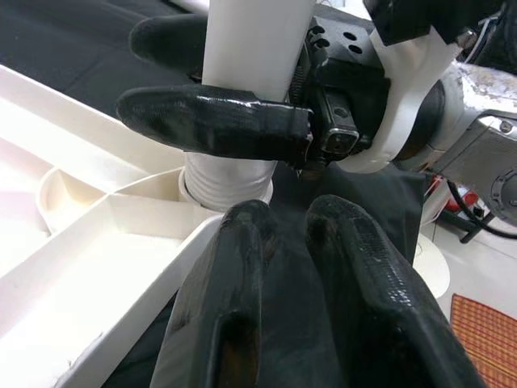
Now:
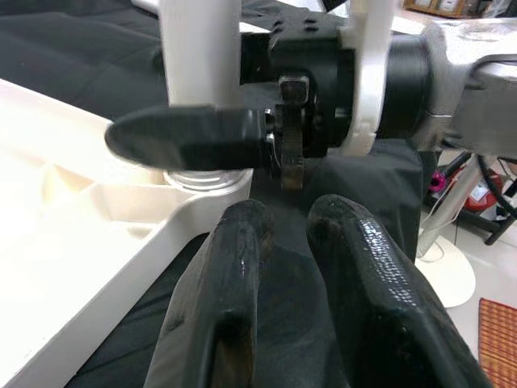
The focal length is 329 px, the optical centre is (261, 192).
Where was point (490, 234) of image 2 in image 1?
[466, 233]
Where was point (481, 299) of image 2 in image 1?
[454, 294]
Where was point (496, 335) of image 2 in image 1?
[465, 328]
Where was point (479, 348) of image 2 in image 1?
hidden
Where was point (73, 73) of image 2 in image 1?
[70, 63]
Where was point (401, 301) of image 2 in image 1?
on the gripper
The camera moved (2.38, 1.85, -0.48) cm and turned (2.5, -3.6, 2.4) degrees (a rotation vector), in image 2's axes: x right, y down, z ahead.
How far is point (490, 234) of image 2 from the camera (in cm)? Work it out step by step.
In image 1: (466, 233)
Lens distortion: small
With the camera's turn undone = (466, 233) rotated by (-2.5, 3.6, -2.4) degrees = (499, 240)
Disparity in x = 499 - 490 = 9 px, too small to triangulate
Estimated depth ≈ 106.8 cm
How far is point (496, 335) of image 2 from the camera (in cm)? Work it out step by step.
In image 1: (465, 328)
Lens distortion: small
With the camera's turn undone = (465, 328) rotated by (-2.5, 3.6, -2.4) degrees = (505, 342)
Disparity in x = 505 - 496 = 9 px, too small to triangulate
Estimated depth ≈ 87.0 cm
